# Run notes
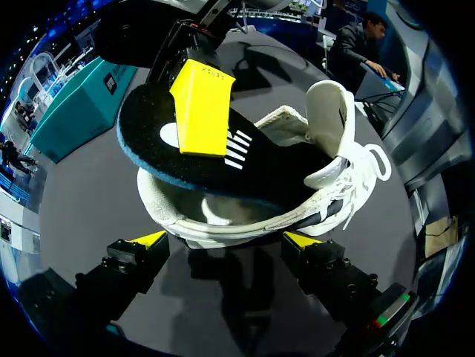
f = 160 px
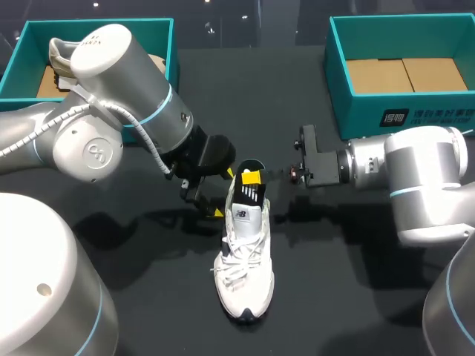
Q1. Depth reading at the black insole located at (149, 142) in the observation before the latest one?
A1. 0.050 meters.

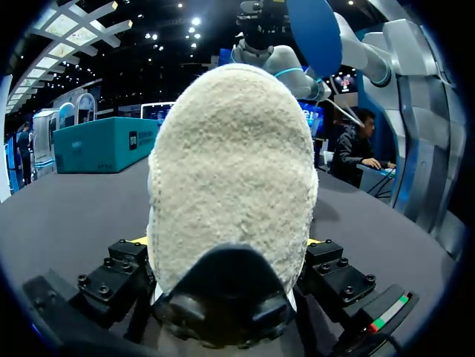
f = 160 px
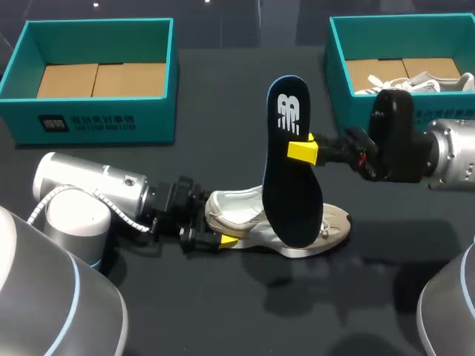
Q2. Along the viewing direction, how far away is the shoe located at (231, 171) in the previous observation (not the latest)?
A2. 0.045 meters.

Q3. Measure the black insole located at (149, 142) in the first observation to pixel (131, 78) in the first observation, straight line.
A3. 0.557 meters.

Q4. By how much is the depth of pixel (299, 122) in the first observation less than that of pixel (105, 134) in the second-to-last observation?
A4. 0.170 meters.

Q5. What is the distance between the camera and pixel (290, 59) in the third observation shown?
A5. 0.307 meters.

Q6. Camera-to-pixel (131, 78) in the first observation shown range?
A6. 0.373 meters.

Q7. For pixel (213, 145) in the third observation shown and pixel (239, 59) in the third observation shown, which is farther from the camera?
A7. Pixel (239, 59) in the third observation shown.

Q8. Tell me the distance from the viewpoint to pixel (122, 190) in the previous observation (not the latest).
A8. 0.232 meters.

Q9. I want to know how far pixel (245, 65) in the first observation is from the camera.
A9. 0.355 meters.

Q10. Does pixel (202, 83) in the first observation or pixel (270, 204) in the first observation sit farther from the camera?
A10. Pixel (270, 204) in the first observation.

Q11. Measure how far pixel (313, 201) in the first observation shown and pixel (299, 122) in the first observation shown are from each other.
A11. 0.060 meters.

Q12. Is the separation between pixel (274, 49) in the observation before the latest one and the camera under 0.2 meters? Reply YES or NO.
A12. NO.

